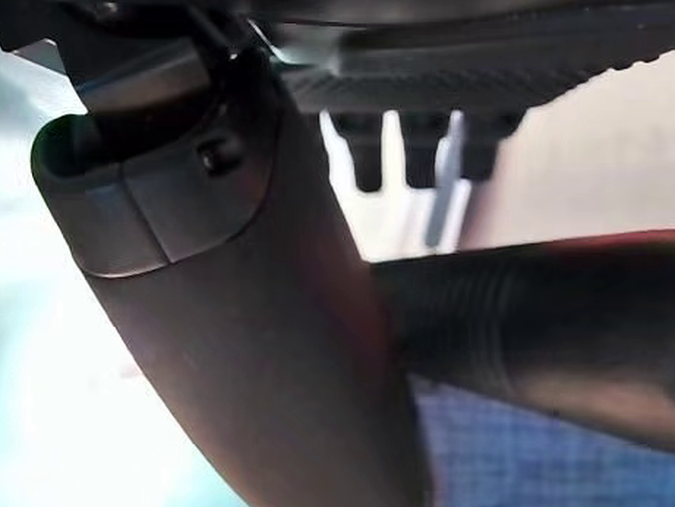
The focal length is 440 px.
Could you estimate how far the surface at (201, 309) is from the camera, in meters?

0.063m

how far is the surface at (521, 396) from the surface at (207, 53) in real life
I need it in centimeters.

7.8cm

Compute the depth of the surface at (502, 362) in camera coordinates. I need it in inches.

3.3in

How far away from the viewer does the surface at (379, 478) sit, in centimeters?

7.9cm

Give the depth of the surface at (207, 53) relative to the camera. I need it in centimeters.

5.5cm

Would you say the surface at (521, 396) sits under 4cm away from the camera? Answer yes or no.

No

